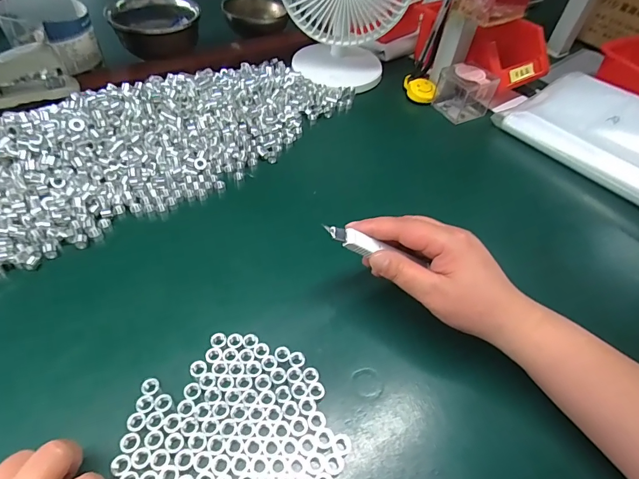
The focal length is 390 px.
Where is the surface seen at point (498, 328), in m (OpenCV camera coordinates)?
(0.124, 0.061, 0.270)

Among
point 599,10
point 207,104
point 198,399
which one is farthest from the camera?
point 599,10

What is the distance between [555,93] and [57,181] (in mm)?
616

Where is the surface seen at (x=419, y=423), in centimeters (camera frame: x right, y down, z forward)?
(7.2, 13.2, 27.9)

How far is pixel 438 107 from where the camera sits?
568mm

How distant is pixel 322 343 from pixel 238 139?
272 mm

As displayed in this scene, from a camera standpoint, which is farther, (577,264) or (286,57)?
(286,57)

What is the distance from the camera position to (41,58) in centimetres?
45.4

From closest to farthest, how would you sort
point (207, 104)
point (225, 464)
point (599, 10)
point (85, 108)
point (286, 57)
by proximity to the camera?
point (225, 464) → point (85, 108) → point (207, 104) → point (286, 57) → point (599, 10)

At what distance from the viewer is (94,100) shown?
0.418m

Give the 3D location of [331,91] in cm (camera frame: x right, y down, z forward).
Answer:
(1.6, -21.1, 55.6)

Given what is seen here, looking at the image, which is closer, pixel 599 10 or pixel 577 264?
pixel 577 264

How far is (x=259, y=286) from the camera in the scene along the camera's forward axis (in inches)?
13.34

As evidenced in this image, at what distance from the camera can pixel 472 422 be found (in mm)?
278

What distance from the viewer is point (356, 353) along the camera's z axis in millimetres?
310

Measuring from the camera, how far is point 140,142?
1.395 ft

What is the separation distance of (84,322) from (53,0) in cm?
69.4

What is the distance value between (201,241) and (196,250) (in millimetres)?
11

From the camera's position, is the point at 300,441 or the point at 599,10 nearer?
the point at 300,441

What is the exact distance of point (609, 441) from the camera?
25.5 cm

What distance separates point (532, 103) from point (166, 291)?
0.537 metres

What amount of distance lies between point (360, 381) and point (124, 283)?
0.222 meters

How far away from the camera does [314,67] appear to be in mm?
592
